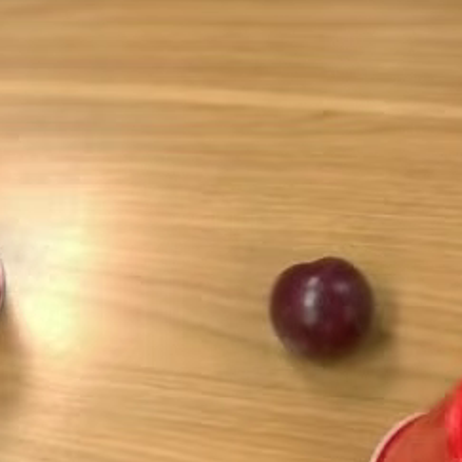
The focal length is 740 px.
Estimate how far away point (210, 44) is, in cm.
51.3
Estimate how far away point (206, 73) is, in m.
0.499
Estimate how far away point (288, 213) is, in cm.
43.6
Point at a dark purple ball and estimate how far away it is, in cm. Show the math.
Position in the image: (322, 301)
Opposite edges: (270, 308), (373, 308)
Size in pixels = 373 − 270 = 103 px
Actual size ≈ 5.1 cm
Depth = focal length × actual size ÷ size in pixels = 740 × 5.1 ÷ 103 = 36.6 cm
